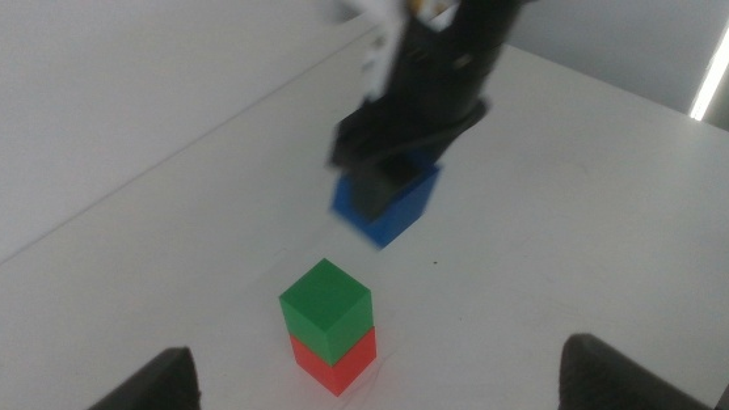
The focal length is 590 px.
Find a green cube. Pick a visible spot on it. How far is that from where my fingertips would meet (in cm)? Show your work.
Where the fingertips would meet: at (383, 390), depth ~ 11.9 cm
Green cube: at (325, 303), depth ~ 44.6 cm
Forward = object depth - fingertip depth = 44.6 - 11.9 = 32.7 cm
Right of the fingertips ~ -3.3 cm
Down from the fingertips ~ 2.0 cm
Distance = sqrt(forward**2 + right**2 + down**2) = sqrt(32.7**2 + (-3.3)**2 + 2.0**2) = 32.9 cm
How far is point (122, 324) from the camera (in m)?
0.601
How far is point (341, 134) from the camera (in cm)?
33.6
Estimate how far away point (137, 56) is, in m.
0.631
